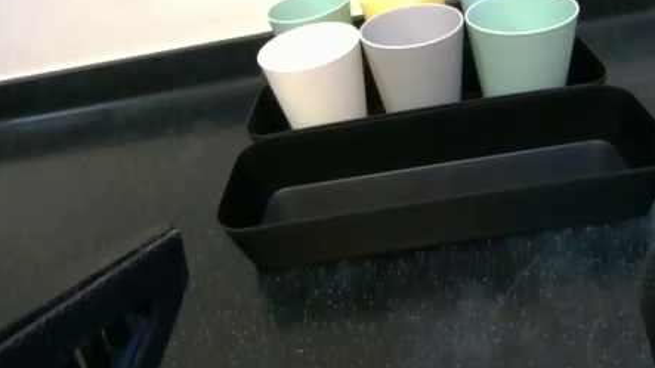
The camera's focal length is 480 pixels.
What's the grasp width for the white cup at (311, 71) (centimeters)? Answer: approximately 6 cm
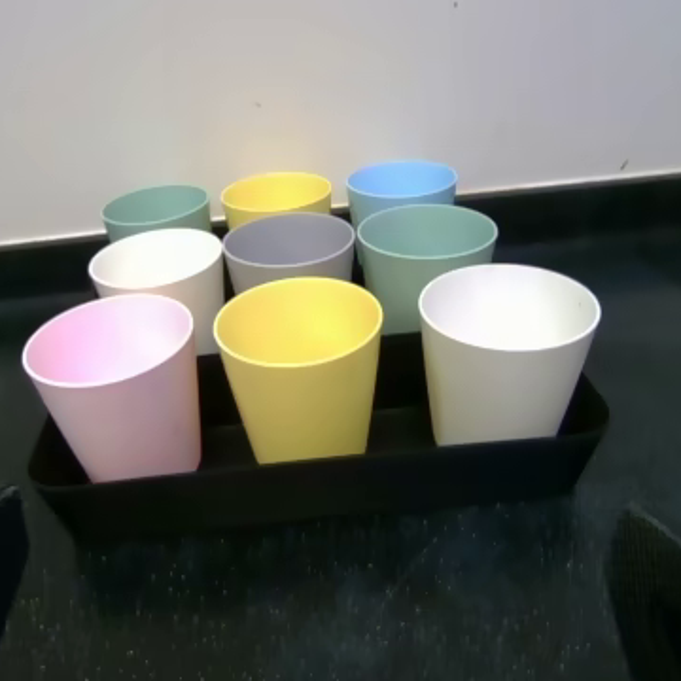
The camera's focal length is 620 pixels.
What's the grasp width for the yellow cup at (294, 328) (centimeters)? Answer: approximately 6 cm
